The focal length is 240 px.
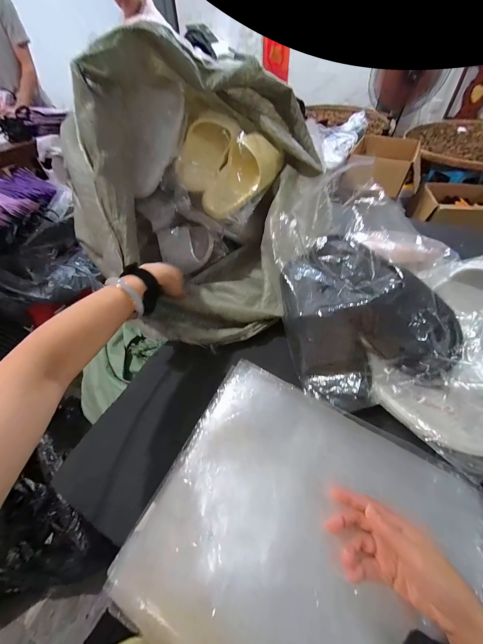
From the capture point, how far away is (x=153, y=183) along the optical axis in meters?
0.459

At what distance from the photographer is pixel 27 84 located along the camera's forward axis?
4.755ft

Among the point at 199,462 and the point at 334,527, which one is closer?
the point at 334,527

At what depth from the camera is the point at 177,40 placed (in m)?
0.414

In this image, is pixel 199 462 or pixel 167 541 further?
pixel 199 462

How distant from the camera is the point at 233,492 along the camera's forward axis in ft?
1.035

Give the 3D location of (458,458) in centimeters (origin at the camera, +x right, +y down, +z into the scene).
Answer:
(24.0, 15.1, 26.5)

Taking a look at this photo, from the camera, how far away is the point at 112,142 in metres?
0.370

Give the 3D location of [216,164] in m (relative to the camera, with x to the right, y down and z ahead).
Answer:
(-0.055, -0.349, 0.530)

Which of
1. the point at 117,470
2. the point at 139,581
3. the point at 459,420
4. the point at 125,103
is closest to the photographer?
the point at 139,581

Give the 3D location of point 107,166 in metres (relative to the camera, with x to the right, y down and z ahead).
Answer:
(-0.209, -0.242, 0.372)

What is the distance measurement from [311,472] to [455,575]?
15.6cm

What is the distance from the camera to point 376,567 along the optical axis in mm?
269

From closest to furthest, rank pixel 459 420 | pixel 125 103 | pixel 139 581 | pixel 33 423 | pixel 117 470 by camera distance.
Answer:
1. pixel 33 423
2. pixel 139 581
3. pixel 459 420
4. pixel 117 470
5. pixel 125 103

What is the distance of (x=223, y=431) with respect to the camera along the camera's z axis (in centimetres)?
35.5

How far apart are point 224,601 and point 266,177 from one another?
688 mm

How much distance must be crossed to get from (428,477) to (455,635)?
5.27 inches

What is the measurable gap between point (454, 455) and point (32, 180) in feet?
5.031

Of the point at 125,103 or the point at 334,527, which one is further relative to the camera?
the point at 125,103

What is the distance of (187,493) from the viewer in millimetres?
314

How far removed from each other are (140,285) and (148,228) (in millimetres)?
319

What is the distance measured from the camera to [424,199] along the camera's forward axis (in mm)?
1799

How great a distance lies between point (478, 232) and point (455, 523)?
2400mm
